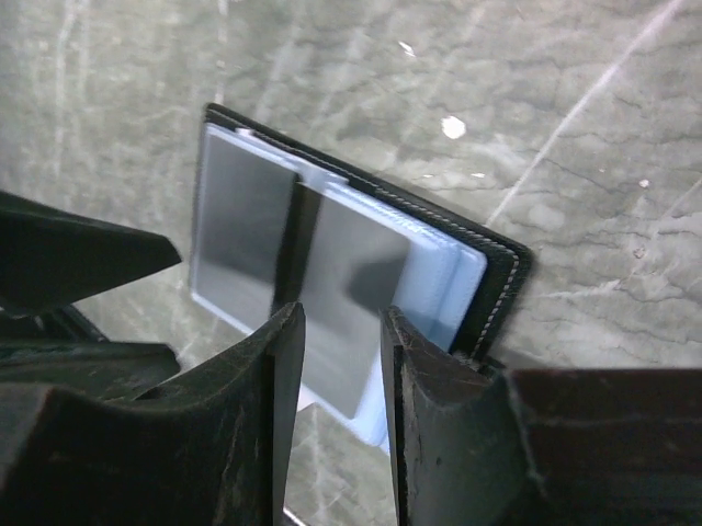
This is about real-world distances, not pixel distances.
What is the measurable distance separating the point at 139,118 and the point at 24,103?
0.172 meters

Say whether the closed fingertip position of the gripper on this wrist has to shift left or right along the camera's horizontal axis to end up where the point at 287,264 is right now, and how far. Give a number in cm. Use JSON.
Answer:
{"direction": "left", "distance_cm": 2.7}

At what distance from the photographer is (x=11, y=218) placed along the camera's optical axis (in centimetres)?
15.3

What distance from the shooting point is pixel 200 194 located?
0.692 feet

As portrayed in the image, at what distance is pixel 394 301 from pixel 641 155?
0.085m

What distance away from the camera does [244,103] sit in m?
0.190

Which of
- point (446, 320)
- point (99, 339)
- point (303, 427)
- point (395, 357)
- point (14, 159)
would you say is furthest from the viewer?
point (14, 159)

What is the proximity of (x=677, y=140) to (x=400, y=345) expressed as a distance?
0.083 meters

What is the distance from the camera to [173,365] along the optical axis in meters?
0.152

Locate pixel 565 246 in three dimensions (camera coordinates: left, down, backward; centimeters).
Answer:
(-6.0, -0.4, -12.5)

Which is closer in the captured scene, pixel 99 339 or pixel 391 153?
pixel 391 153

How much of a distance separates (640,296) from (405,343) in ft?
0.221

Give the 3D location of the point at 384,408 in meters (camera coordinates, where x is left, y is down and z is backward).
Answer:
(-0.010, 0.060, -0.173)

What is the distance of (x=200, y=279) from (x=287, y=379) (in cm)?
12.8

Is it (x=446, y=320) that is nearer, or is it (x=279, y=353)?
(x=279, y=353)

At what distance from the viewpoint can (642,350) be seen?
0.119 m

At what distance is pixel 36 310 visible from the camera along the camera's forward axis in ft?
0.580

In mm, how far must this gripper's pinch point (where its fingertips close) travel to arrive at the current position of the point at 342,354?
34

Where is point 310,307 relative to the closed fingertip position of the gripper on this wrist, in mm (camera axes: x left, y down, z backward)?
(17, 3, -31)

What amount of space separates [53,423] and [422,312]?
0.406 feet

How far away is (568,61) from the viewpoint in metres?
0.113

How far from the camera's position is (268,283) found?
0.637 feet

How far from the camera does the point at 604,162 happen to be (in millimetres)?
114

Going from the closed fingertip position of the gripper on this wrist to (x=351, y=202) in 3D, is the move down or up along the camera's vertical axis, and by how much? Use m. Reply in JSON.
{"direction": "up", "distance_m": 0.038}

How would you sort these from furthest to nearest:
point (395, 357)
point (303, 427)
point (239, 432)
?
point (303, 427) > point (395, 357) > point (239, 432)

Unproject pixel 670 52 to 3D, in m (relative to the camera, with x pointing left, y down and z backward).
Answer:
(-0.073, -0.049, -0.100)

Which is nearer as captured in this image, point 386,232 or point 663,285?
point 663,285
